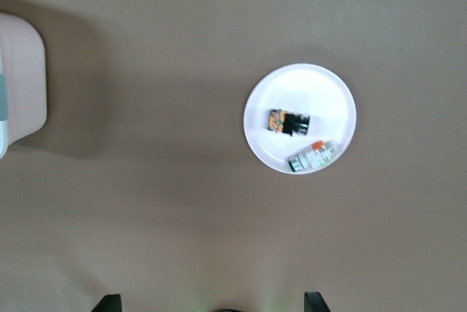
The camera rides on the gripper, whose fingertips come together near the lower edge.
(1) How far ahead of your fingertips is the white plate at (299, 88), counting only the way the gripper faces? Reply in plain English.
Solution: Approximately 0.365 meters.
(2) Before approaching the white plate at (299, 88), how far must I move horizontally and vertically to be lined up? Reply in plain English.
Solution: Roughly 0.123 meters to the right and 0.179 meters up.
